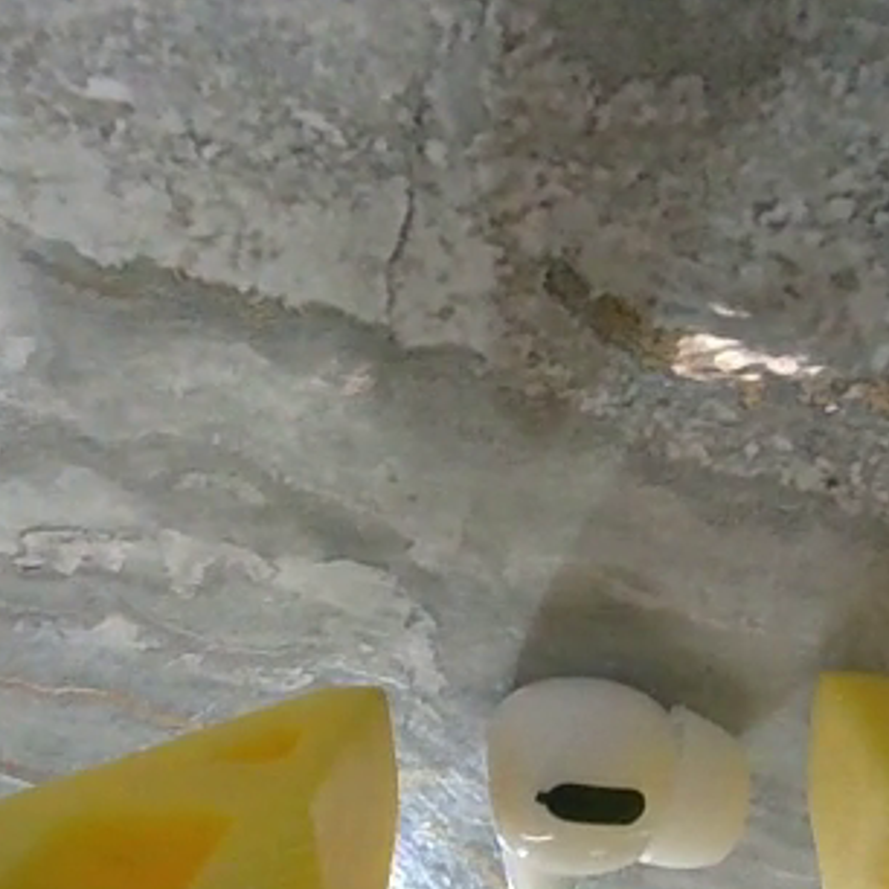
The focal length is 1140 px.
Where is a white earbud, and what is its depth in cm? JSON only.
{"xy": [608, 782], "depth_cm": 9.0}
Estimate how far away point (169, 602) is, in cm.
10.6
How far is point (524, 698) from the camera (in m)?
0.097
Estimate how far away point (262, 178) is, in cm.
7.9
